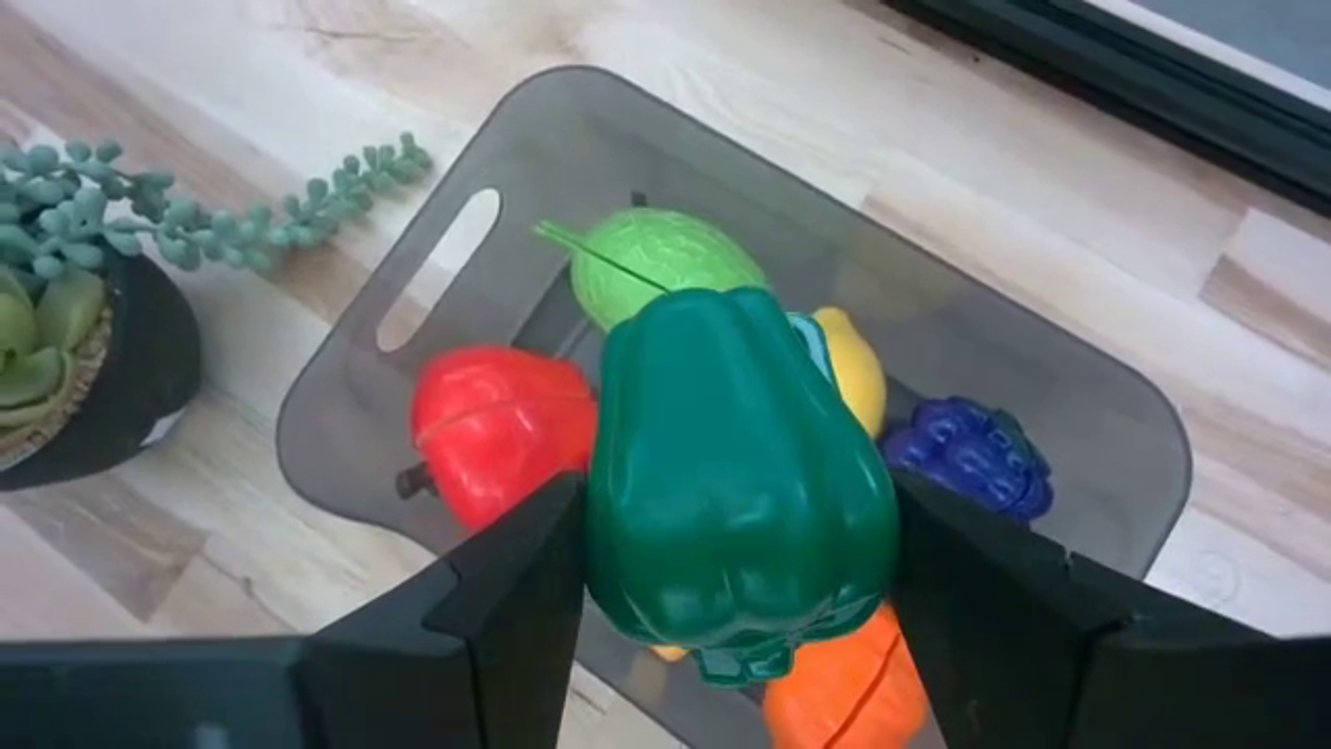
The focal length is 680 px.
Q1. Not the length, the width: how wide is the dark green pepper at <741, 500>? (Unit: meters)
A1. 0.040 meters

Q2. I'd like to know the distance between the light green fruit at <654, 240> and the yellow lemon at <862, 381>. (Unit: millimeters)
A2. 76 millimeters

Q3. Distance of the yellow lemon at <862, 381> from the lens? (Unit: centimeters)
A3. 20.1 centimeters

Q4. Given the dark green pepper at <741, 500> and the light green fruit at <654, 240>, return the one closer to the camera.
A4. the dark green pepper

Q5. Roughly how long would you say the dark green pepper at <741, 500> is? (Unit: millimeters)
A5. 58 millimeters

